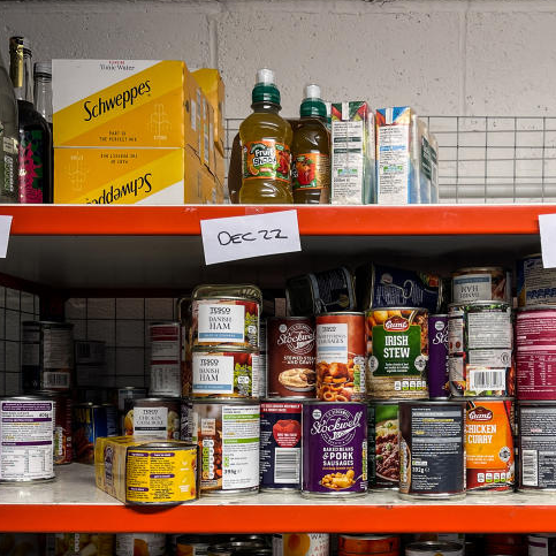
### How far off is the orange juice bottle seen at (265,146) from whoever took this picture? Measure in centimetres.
105.0 cm

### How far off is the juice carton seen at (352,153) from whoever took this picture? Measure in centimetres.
103.4 cm

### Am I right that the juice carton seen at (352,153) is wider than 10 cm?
no

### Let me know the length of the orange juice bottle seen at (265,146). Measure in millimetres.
166 mm

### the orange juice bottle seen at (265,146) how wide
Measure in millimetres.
60 mm

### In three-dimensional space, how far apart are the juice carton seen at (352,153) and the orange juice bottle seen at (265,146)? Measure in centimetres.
11.1 cm

